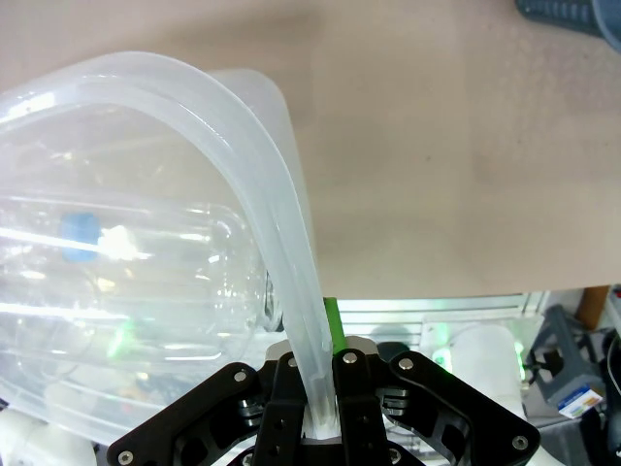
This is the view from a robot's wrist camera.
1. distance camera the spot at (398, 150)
roughly 28.2 cm
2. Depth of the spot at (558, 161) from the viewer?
roughly 26.3 cm
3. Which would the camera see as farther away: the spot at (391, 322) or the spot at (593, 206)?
the spot at (391, 322)
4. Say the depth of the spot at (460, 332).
roughly 57.3 cm
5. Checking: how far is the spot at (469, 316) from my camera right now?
roughly 55.9 cm
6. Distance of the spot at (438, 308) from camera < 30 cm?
no
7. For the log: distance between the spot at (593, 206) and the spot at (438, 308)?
roughly 32.2 cm
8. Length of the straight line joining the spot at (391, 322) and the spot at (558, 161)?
roughly 38.4 cm
